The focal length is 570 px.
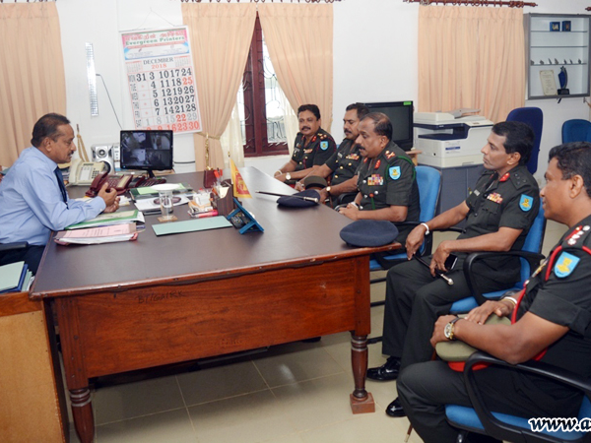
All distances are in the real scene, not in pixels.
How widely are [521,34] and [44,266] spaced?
5963 millimetres

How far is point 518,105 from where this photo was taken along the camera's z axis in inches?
262

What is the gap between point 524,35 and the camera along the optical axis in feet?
21.6

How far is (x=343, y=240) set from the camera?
244 centimetres

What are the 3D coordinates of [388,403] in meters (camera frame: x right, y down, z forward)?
(0.43, 0.83, 2.60)

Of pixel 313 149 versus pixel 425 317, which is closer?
pixel 425 317

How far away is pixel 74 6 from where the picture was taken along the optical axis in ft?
16.7

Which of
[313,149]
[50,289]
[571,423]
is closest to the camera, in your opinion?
[571,423]

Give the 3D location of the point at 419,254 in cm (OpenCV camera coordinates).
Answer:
(66, 18, 303)

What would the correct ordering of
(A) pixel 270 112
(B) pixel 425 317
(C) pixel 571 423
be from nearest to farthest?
(C) pixel 571 423 < (B) pixel 425 317 < (A) pixel 270 112

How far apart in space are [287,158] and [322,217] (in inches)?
122

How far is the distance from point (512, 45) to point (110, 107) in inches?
175

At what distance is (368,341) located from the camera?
314 centimetres

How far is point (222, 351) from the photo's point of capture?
225 centimetres

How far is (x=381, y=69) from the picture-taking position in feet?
20.0

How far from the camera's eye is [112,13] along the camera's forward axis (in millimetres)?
5193

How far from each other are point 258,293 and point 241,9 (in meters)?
3.92

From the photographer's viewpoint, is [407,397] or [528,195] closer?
[407,397]

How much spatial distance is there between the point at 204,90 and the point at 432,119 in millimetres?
2297

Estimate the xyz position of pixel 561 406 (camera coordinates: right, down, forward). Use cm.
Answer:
(77, 53, 163)

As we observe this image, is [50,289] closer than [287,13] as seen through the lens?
Yes

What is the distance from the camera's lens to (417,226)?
9.45 ft

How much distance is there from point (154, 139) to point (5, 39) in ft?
5.47
